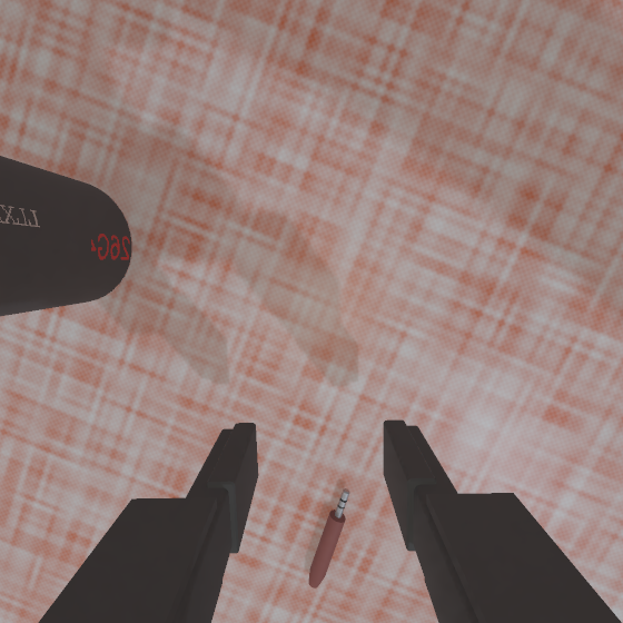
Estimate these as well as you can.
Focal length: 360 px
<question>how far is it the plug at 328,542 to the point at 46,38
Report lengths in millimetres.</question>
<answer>around 255 millimetres</answer>
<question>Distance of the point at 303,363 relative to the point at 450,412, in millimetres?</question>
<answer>around 71 millimetres</answer>
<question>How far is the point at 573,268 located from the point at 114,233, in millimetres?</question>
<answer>around 192 millimetres</answer>
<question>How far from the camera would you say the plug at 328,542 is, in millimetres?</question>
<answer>around 168 millimetres</answer>
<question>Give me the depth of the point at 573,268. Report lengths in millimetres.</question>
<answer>around 153 millimetres</answer>
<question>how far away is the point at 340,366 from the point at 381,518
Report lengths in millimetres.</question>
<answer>around 78 millimetres</answer>
